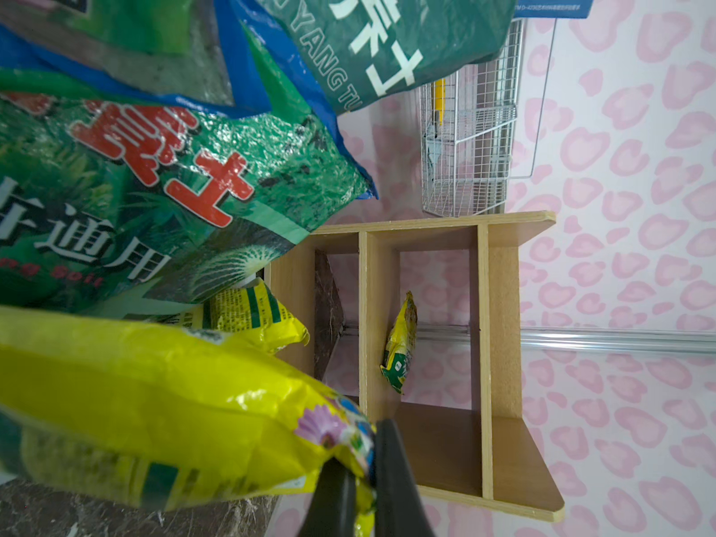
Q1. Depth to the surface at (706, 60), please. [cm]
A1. Around 43.1 cm.

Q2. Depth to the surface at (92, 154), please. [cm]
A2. Around 11.2 cm.

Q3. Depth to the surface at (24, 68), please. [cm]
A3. Around 7.7 cm.

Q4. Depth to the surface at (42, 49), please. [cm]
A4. Around 7.8 cm.

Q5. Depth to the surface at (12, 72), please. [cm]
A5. Around 7.7 cm.

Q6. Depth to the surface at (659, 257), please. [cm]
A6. Around 58.8 cm.

